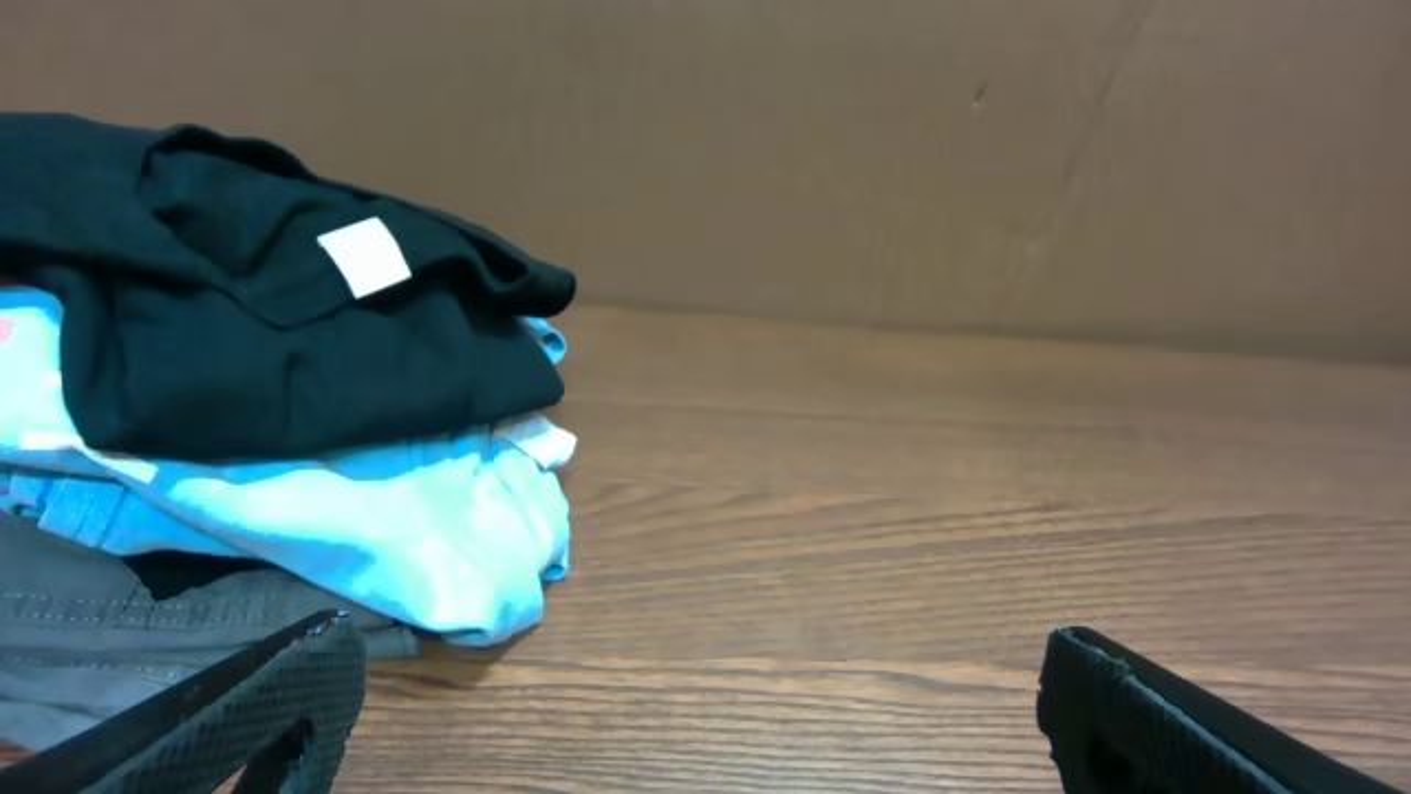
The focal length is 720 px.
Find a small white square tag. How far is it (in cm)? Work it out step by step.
Position in the image: (362, 261)
Opposite edges: (341, 268), (396, 241)
Apparent size = sqrt((396 - 341)^2 + (268 - 241)^2) = 61 px
True size ≈ 2.5 cm
Distance from the camera = focal length * true size / apparent size = 720 * 2.5 / 61 = 29.5 cm
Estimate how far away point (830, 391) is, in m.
0.53
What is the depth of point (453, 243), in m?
0.33
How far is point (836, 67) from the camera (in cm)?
51.6
